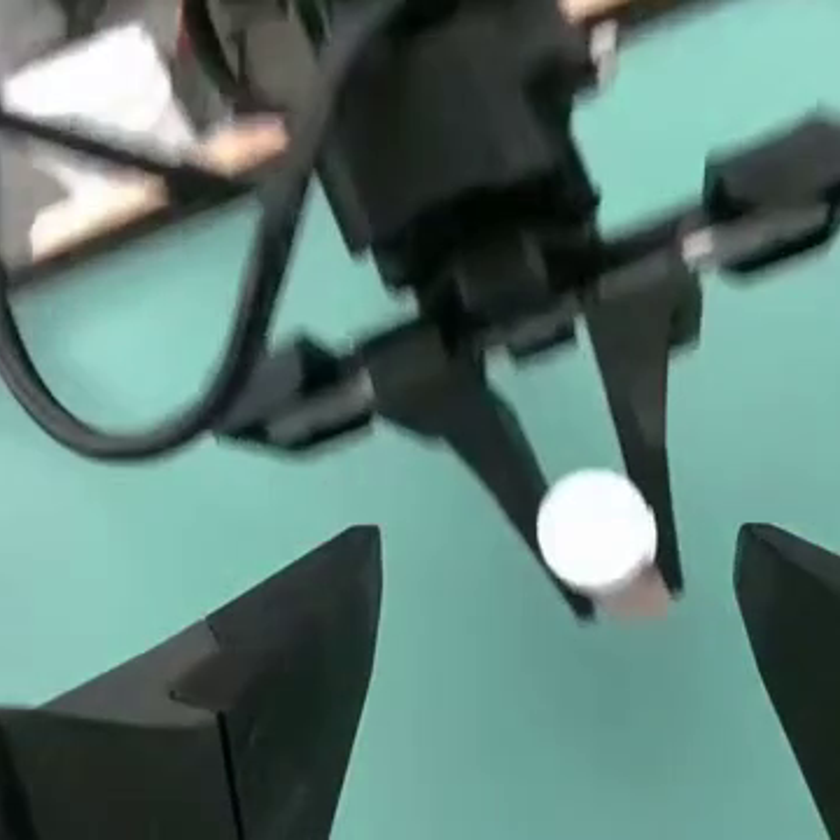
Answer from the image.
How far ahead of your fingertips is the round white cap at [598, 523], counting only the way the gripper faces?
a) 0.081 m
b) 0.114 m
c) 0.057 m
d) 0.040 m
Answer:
c
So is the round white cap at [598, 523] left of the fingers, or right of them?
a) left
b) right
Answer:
b
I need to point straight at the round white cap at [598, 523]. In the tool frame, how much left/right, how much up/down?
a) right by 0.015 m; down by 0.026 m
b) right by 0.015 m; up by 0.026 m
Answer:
a
